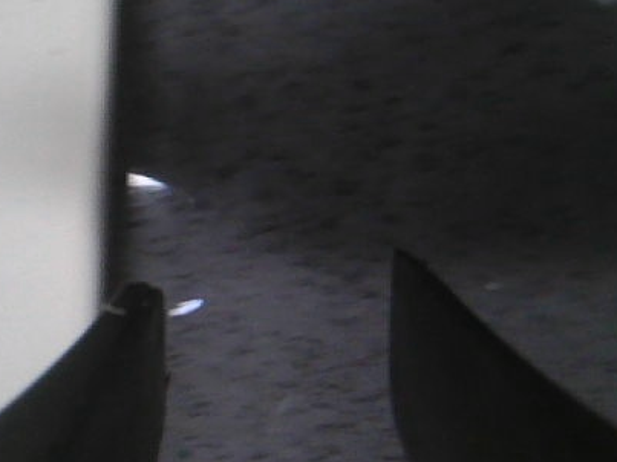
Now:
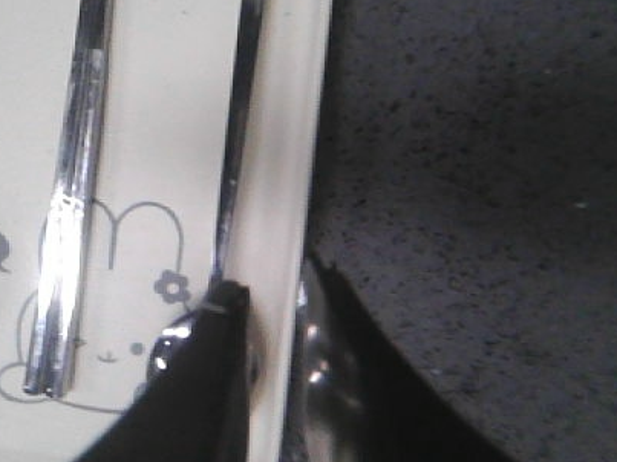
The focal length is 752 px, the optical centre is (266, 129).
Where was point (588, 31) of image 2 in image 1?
[502, 46]
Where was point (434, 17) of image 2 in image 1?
[275, 40]
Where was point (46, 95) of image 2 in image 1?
out of view
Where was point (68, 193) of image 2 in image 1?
out of view
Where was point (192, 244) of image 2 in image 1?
out of view
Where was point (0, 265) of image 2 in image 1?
out of view
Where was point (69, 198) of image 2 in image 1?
out of view
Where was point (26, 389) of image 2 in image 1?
out of view
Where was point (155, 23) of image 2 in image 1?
out of view
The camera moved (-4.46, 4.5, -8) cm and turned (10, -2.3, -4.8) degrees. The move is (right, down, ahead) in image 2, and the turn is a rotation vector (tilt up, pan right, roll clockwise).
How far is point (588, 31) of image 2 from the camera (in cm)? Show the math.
Match in image 1: (502, 46)
Lens distortion: small
Corrected for the turn = (502, 46) rotated by (-10, 2.3, 4.8) degrees = (536, 199)
Disparity in y = 199 - 31 = 168 px
Pixels from centre = 199 - 129 = 70 px
Depth = (focal length * move down - pixels from centre * move ahead) / disparity = (752 * 4.5 - 70 * (-8)) / 168 = (3384 - (-560)) / 168 = 3944 / 168 = 23.5 cm
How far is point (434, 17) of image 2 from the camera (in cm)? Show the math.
Match in image 1: (275, 40)
Lens distortion: small
Corrected for the turn = (275, 40) rotated by (-10, 2.3, 4.8) degrees = (307, 174)
Disparity in y = 174 - 17 = 157 px
Pixels from centre = 174 - 129 = 45 px
Depth = (focal length * move down - pixels from centre * move ahead) / disparity = (752 * 4.5 - 45 * (-8)) / 157 = (3384 - (-360)) / 157 = 3744 / 157 = 23.8 cm
